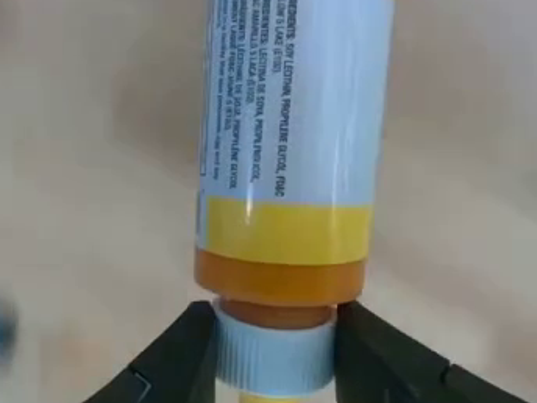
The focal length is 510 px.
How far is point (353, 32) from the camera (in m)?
0.08
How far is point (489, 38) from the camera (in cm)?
13.6
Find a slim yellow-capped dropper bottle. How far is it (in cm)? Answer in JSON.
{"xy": [302, 16], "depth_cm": 8.1}
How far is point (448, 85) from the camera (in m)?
0.14
